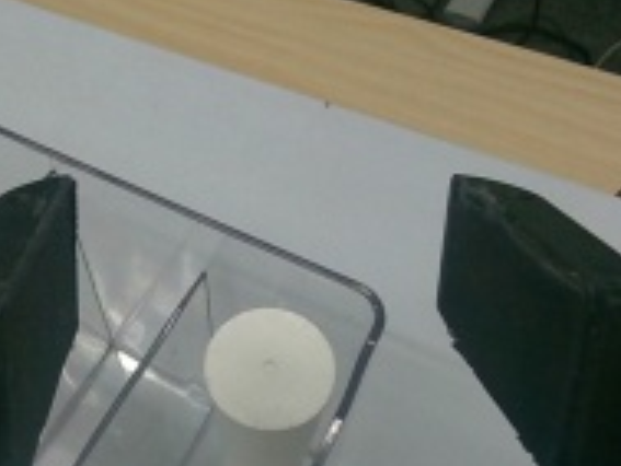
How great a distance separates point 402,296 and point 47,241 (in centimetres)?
19.4

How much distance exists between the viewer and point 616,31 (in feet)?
4.446

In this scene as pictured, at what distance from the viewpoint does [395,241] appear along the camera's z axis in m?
0.275

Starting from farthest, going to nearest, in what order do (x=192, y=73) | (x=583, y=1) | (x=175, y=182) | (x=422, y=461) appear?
(x=583, y=1), (x=192, y=73), (x=175, y=182), (x=422, y=461)

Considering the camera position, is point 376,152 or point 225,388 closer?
point 225,388

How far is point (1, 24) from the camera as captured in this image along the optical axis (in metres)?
0.335

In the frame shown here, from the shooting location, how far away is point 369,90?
0.351 m

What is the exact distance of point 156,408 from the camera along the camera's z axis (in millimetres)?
231

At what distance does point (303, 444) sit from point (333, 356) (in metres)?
0.019

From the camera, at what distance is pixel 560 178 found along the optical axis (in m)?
0.297

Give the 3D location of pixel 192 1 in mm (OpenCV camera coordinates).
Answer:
(-65, -128, 383)

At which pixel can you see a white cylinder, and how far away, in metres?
(264, 434), 0.142 metres

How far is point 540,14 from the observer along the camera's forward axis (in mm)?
1369

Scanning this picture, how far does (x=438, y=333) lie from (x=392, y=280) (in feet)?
0.080

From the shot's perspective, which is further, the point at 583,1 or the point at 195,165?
the point at 583,1

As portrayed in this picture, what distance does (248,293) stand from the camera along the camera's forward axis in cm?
16.3

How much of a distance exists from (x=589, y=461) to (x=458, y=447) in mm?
160

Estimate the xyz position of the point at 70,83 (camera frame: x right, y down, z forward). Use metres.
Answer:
(-0.110, -0.069, 0.313)
